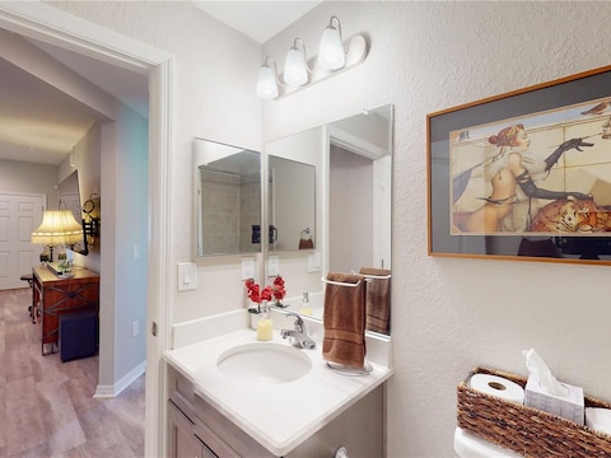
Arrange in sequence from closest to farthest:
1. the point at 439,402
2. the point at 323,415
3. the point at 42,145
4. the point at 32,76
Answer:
1. the point at 323,415
2. the point at 439,402
3. the point at 32,76
4. the point at 42,145

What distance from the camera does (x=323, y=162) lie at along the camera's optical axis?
144 cm

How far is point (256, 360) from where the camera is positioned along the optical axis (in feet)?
4.64

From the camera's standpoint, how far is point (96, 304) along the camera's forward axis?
3.43m

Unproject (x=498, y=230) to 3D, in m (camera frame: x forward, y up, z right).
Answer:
(0.91, -0.01, 0.60)

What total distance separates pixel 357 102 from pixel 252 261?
983 millimetres

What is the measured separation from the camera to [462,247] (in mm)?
985

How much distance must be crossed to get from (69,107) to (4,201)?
4.55 metres

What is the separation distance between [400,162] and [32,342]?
4664 mm

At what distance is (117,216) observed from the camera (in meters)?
2.65

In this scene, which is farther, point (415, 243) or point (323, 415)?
point (415, 243)

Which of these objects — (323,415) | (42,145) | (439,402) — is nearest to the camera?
(323,415)

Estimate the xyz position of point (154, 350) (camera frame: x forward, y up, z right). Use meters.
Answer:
(1.34, -0.54, -0.67)

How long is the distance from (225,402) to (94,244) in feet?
10.7

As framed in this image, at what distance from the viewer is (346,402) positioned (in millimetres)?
943

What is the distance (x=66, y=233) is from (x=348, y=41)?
3837 mm

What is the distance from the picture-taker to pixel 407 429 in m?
1.11

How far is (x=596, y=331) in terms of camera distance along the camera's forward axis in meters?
0.78

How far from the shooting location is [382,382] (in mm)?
1122

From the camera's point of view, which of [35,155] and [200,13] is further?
[35,155]

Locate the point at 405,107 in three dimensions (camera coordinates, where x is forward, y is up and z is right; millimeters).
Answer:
(1138, 467, 386)

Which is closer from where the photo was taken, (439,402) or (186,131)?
(439,402)

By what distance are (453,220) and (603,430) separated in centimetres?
62
